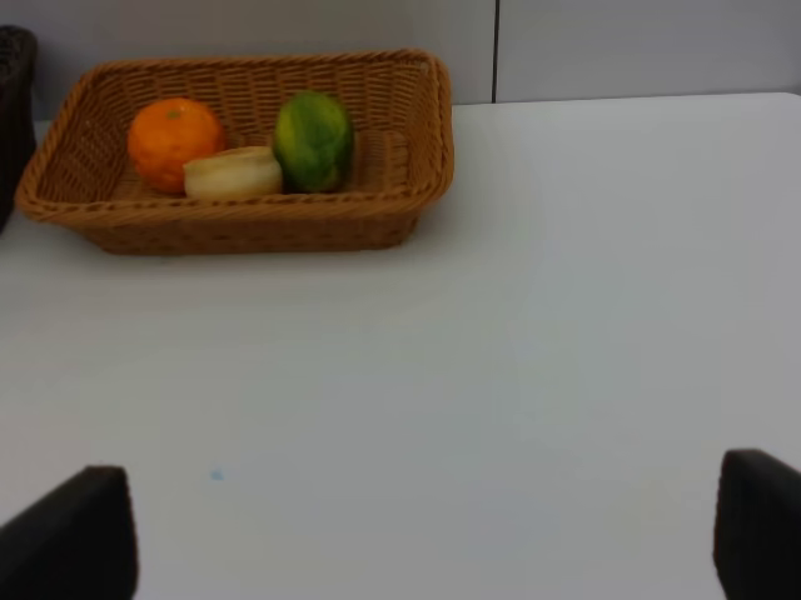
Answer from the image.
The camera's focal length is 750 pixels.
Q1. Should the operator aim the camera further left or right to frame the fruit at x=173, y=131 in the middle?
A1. left

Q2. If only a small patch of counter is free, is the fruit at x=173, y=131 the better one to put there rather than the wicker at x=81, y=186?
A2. yes

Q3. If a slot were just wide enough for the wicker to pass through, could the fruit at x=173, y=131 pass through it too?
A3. yes

